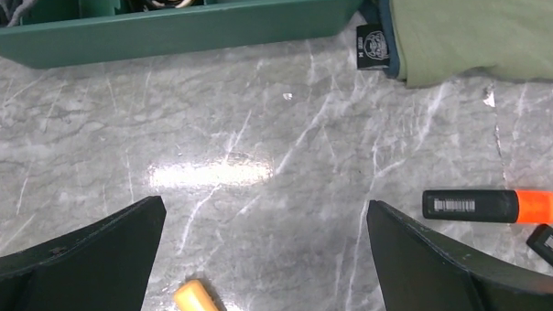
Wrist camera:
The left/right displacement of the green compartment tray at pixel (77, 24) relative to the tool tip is five inches to the left.
